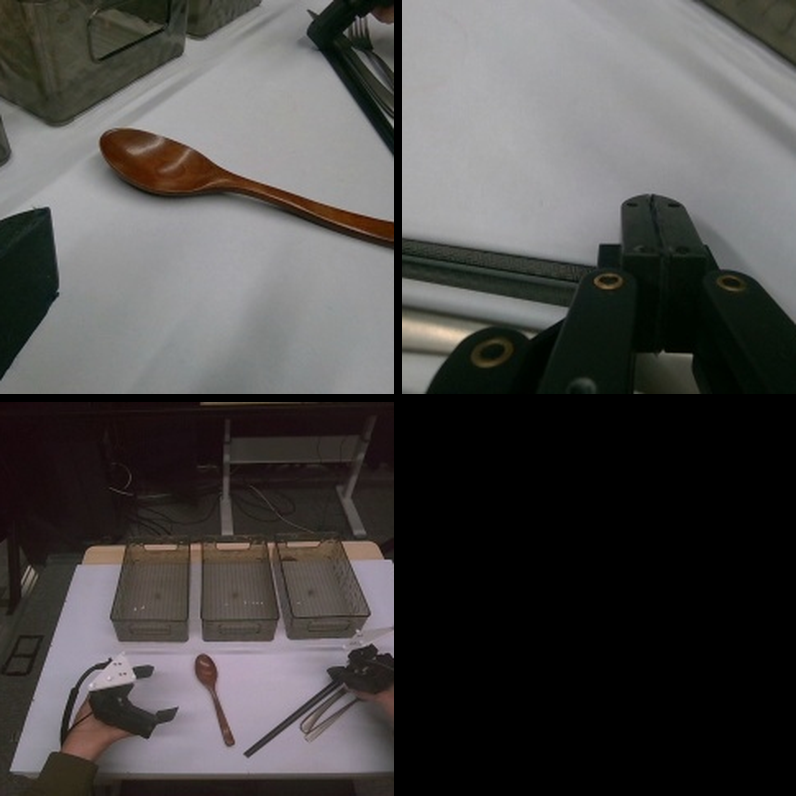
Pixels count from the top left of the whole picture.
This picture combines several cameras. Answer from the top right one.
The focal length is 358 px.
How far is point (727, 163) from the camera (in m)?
0.12
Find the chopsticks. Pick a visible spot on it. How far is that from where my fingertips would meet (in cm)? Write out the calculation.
Where the fingertips would meet: pixel (641, 217), depth ≈ 11.2 cm
Chopsticks: pixel (430, 261), depth ≈ 11.3 cm
Ahead = object depth − fingertip depth = 11.3 − 11.2 = 0.1 cm
Right of the fingertips ≈ -6.7 cm
Down from the fingertips ≈ 1.4 cm
Total distance = √(ahead² + right² + down²) = √(0.1² + (-6.7)² + 1.4²) = 6.8 cm
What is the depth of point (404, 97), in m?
0.13
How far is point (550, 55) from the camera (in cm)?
13.6
